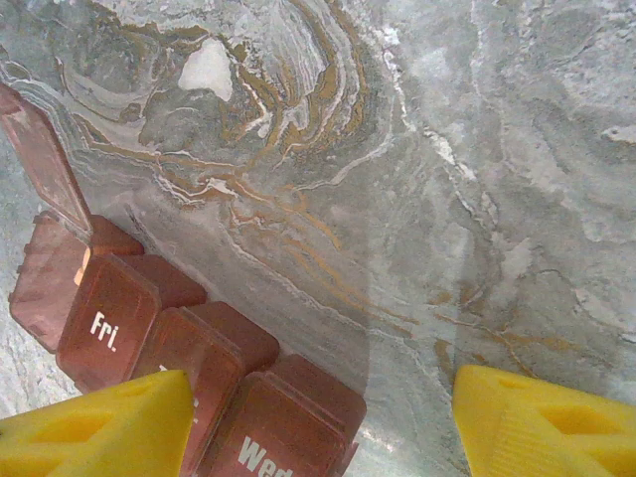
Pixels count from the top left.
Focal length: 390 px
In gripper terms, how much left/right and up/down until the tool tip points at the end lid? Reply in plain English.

Approximately 7.6 centimetres to the left and 3.9 centimetres up.

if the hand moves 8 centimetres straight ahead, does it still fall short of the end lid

Nope.

